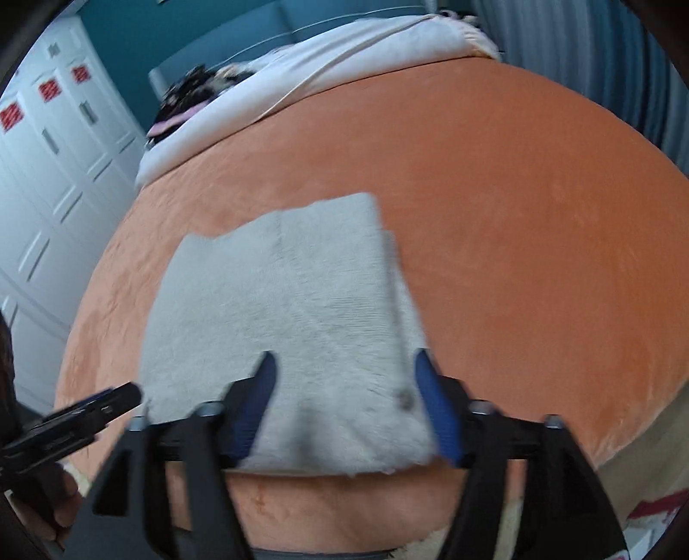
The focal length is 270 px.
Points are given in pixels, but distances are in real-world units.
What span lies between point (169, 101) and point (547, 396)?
65.04 inches

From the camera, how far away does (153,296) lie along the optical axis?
323mm

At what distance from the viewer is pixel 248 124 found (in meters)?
0.781

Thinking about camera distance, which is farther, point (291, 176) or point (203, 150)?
point (203, 150)

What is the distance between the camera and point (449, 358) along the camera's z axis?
177mm

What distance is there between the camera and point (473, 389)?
0.158 metres

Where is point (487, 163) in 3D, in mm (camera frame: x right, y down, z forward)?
(188, -166, 290)

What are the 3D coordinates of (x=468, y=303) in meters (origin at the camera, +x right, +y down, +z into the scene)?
(0.098, 0.012, 0.196)

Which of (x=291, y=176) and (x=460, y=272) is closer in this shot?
(x=460, y=272)

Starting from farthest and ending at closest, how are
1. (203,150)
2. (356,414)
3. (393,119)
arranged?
1. (203,150)
2. (393,119)
3. (356,414)

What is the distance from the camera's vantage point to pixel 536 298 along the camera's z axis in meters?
0.177

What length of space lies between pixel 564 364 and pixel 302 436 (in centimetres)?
18.6

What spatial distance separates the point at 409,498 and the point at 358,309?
130 millimetres

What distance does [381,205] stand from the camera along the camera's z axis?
297 millimetres

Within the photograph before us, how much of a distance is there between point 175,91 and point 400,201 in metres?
1.411

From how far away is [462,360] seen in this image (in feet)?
0.567

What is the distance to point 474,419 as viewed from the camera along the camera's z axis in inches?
2.68
